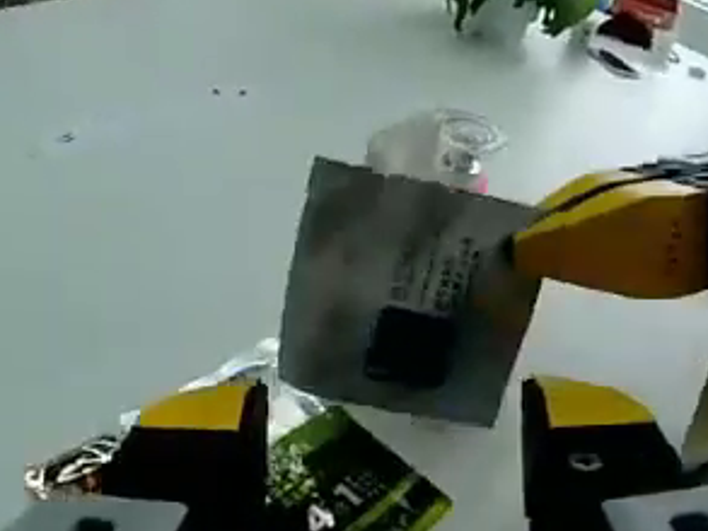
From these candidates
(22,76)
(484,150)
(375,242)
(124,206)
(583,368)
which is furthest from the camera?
(22,76)

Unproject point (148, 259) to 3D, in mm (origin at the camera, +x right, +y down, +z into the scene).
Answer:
(-160, 1, 379)

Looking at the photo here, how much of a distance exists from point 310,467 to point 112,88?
527 millimetres

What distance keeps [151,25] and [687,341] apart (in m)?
0.89

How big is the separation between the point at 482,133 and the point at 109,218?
315 mm

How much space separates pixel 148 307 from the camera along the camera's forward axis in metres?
0.35

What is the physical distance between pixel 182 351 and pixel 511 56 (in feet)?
2.84

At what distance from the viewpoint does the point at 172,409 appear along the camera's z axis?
98mm

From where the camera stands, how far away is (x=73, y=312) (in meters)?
0.33

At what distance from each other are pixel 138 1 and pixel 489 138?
901mm

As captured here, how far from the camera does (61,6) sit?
78.8 cm

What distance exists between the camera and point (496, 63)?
859mm

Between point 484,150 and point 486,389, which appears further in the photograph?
point 484,150

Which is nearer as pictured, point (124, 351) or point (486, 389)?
point (486, 389)

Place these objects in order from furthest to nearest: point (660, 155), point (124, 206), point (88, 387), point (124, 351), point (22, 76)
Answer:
point (660, 155)
point (22, 76)
point (124, 206)
point (124, 351)
point (88, 387)

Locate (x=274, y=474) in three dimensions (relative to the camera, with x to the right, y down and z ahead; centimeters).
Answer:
(-4.5, 12.0, 27.2)

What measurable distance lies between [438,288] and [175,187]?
1.256 ft

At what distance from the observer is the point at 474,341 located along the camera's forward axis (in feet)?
0.42

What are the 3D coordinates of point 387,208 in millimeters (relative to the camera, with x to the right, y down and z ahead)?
(8, -14, 123)

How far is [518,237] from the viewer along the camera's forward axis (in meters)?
0.12

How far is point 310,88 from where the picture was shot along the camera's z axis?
0.65 meters

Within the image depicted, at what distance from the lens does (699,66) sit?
1.27 m
